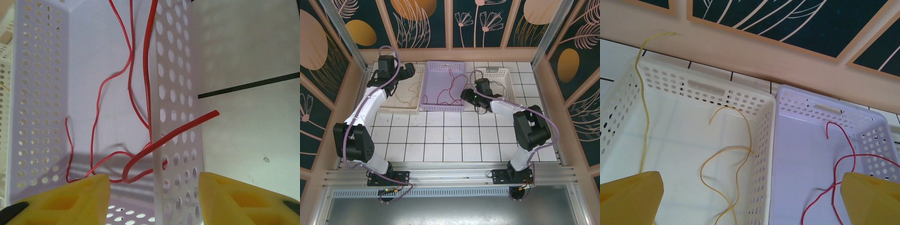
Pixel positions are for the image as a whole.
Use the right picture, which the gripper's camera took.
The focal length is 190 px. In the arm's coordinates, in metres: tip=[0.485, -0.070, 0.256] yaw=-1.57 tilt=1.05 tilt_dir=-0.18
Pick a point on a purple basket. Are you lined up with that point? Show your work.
Purple basket: pixel (820, 101)
Where the gripper would land if lowered vertically: (704, 213)
Offset right in the picture ~ 0.195 m
Offset up in the picture ~ 0.202 m
Picture right, in the arm's axes = (cos(yaw), sin(yaw)) = (cos(-1.57), sin(-1.57)) = (0.001, -1.000)
Picture up, in the arm's axes = (-sin(yaw), cos(yaw)) = (1.000, 0.001)
Move = offset right * picture right + offset up * picture up = 0.195 * (0.001, -1.000) + 0.202 * (1.000, 0.001) = (0.202, -0.195) m
Target = tip + move = (0.485, -0.070) + (0.202, -0.195) = (0.687, -0.265) m
Distance to move = sqrt(0.202**2 + (-0.195)**2) = 0.281 m
Lined up (within 0.02 m)? 0.281 >= 0.02, so no
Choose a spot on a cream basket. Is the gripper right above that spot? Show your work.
Cream basket: pixel (694, 86)
Where the gripper would land if lowered vertically: (704, 213)
Offset right in the picture ~ -0.050 m
Offset up in the picture ~ 0.200 m
Picture right, in the arm's axes = (cos(yaw), sin(yaw)) = (cos(-1.57), sin(-1.57)) = (0.001, -1.000)
Picture up, in the arm's axes = (-sin(yaw), cos(yaw)) = (1.000, 0.001)
Move = offset right * picture right + offset up * picture up = -0.050 * (0.001, -1.000) + 0.200 * (1.000, 0.001) = (0.200, 0.050) m
Target = tip + move = (0.485, -0.070) + (0.200, 0.050) = (0.685, -0.020) m
Distance to move = sqrt(0.200**2 + 0.050**2) = 0.206 m
Lined up (within 0.02 m)? 0.206 >= 0.02, so no
